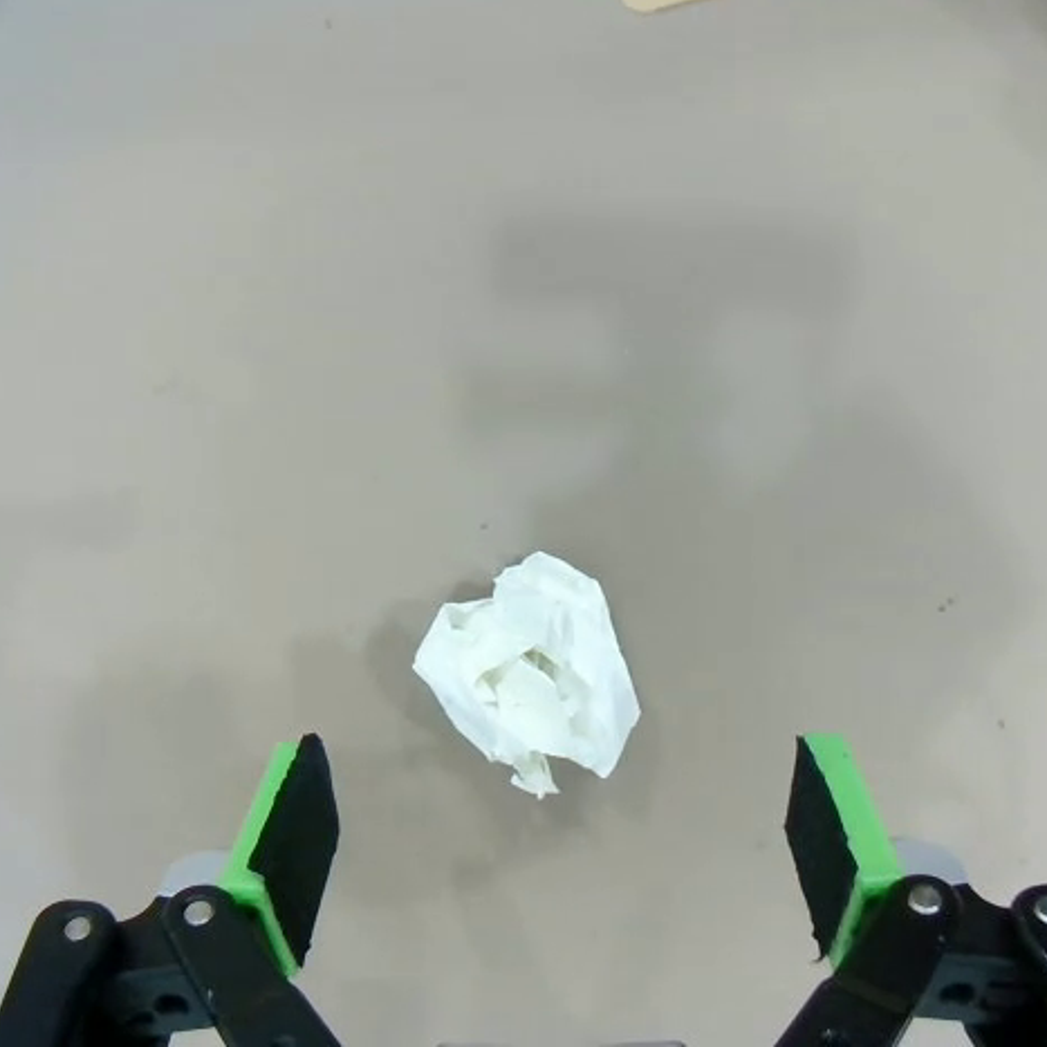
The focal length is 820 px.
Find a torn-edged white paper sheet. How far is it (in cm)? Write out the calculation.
Position in the image: (525, 671)
Edges: (490, 599), (592, 771)
Apparent size = sqrt((592 - 490)^2 + (771 - 599)^2) = 200 px
Real size: about 4.3 cm
Distance from the camera = focal length * real size / apparent size = 820 * 4.3 / 200 = 17.6 cm
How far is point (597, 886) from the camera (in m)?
0.194
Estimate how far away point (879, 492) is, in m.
0.176
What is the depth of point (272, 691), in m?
0.191
